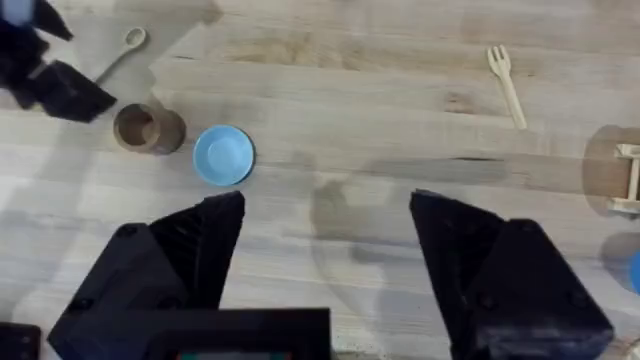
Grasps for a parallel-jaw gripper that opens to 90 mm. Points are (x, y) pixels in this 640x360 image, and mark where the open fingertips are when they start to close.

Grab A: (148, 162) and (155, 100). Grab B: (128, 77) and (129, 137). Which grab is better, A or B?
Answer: A

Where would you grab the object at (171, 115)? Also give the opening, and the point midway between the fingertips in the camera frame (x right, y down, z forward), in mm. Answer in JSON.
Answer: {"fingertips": [[142, 161], [158, 100]], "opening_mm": 79, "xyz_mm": [-218, -55, 458]}

